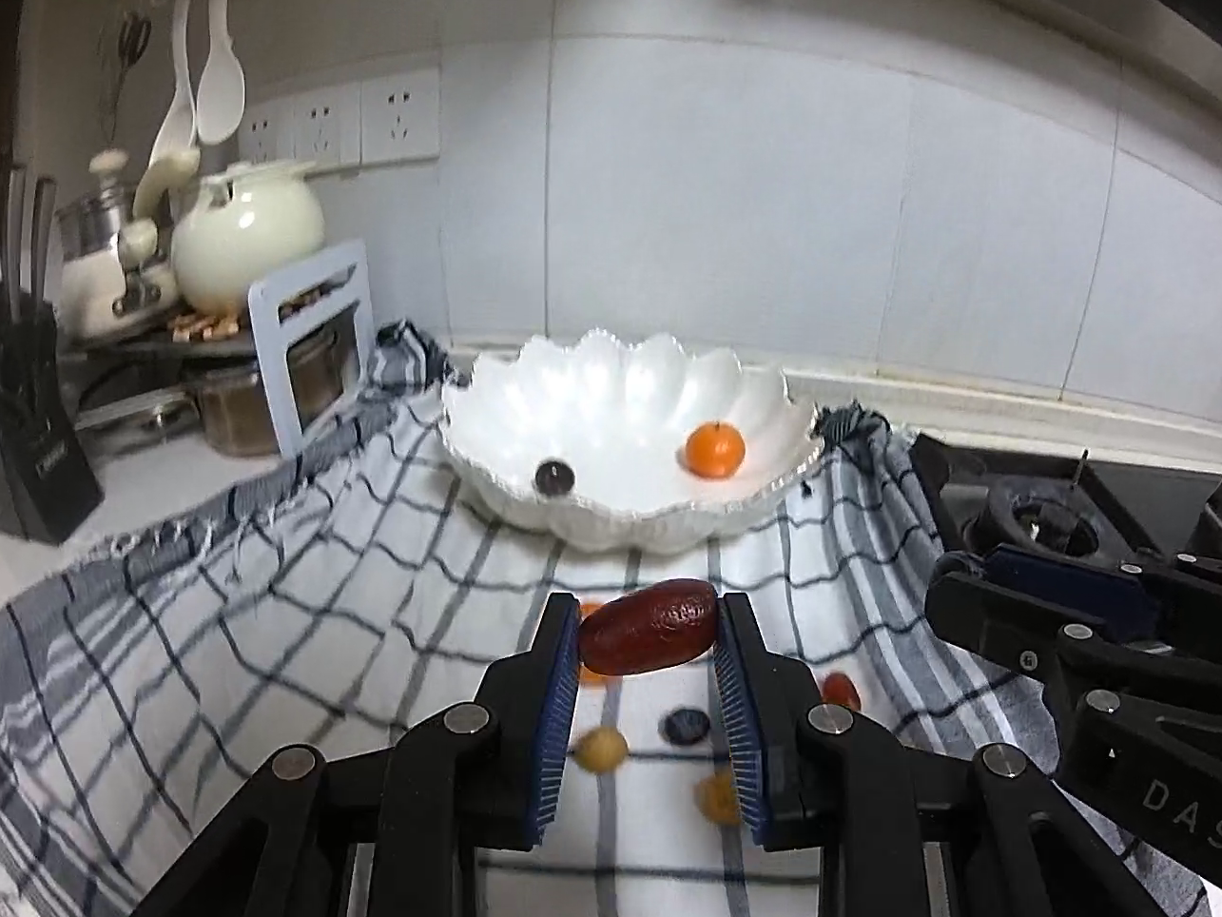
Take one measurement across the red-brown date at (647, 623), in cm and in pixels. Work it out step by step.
Actual size ≈ 1.7 cm
Endpoints: (639, 590), (659, 669)
Size in pixels = √((659 − 639)² + (669 − 590)²) = 81 px
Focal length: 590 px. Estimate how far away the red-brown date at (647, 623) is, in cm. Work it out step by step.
Distance = focal length × actual size / size in pixels = 590 × 1.7 / 81 = 12.4 cm
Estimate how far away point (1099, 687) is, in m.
0.081
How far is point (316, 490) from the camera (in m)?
0.405
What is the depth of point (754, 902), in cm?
18.9
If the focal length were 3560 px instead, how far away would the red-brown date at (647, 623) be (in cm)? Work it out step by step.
Distance = focal length × actual size / size in pixels = 3560 × 1.7 / 81 = 74.7 cm
